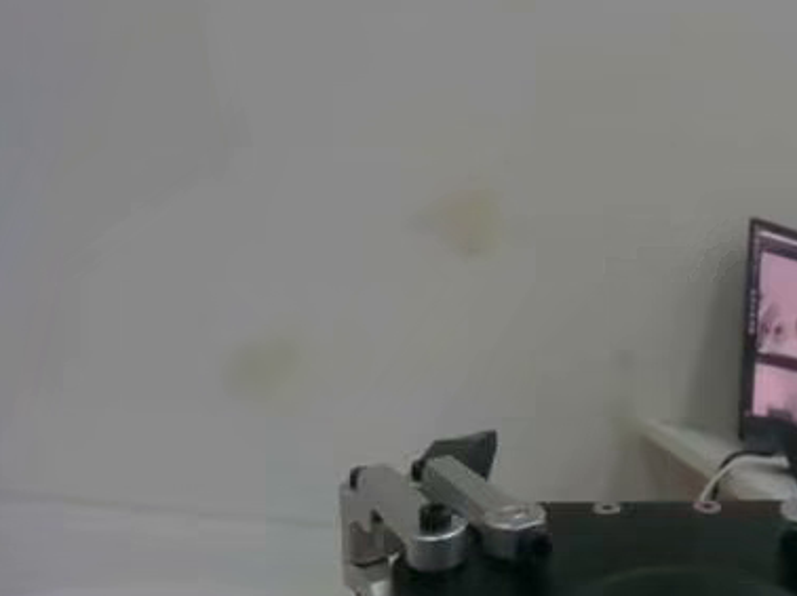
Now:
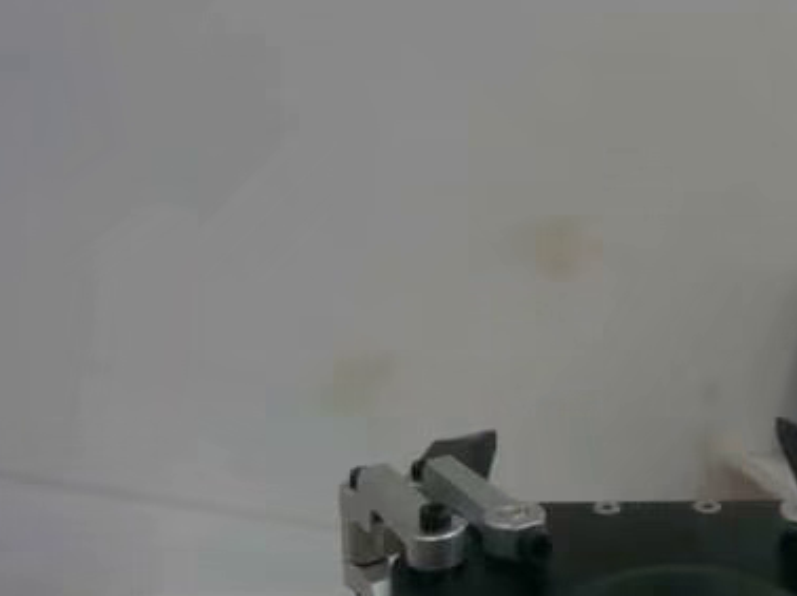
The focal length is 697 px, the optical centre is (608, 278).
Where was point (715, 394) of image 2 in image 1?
[626, 367]
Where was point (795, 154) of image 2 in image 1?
[700, 129]
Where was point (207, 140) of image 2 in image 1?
[76, 116]
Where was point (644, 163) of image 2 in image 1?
[548, 138]
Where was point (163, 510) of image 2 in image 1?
[41, 511]
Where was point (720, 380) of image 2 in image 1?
[630, 353]
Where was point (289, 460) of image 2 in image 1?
[183, 451]
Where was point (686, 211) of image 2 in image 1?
[592, 186]
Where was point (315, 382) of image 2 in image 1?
[208, 369]
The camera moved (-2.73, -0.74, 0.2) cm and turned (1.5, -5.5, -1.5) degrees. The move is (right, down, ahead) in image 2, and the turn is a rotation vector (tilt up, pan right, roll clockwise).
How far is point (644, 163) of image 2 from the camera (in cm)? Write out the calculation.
Match in image 1: (548, 138)
Lens distortion: small
Corrected for the turn = (548, 138) rotated by (-1.5, 5.5, 1.5) degrees = (619, 157)
Shift in x = 619 - 644 = -25 px
Pixels from centre = 619 - 608 = 11 px
Depth = (focal length * move right - pixels from centre * move ahead) / shift = (697 * (-2.73) - 11 * 0.2) / (-25) = (-1902.81 - 2.2) / (-25) = -1905.01 / (-25) = 76.2 cm
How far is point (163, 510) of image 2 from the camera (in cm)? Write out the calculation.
Match in image 1: (41, 511)
Lens distortion: too large to triangulate
Depth by eye ≈ 60.2 cm
